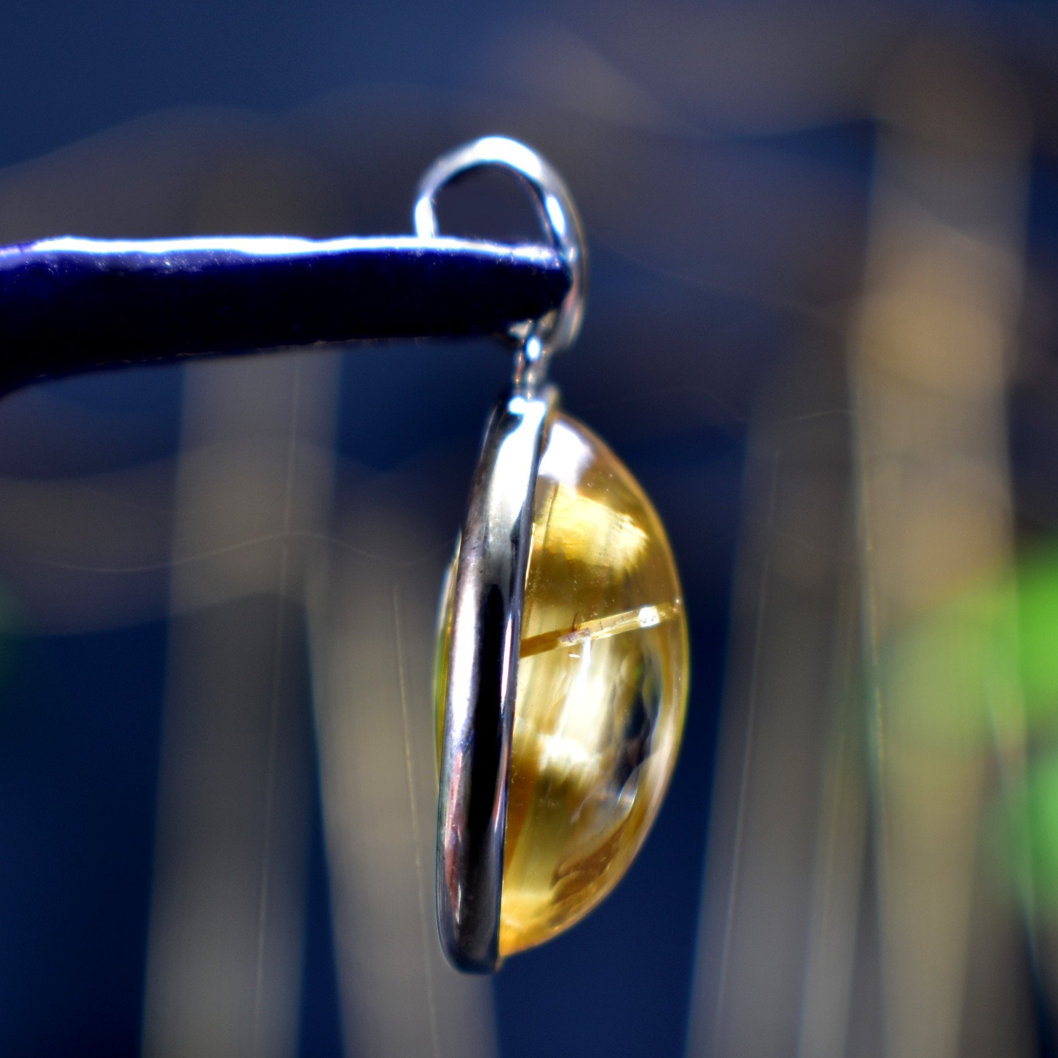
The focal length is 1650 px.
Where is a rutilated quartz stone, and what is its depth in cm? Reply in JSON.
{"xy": [586, 687], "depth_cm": 5.9}
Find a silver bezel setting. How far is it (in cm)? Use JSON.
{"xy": [496, 574], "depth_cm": 5.3}
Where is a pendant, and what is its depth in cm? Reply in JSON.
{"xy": [546, 645], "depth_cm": 5.8}
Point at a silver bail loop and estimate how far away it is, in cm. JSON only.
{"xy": [555, 230], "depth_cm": 5.9}
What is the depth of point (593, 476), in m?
0.061
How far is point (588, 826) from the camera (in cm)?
6.0
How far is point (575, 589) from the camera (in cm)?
5.9
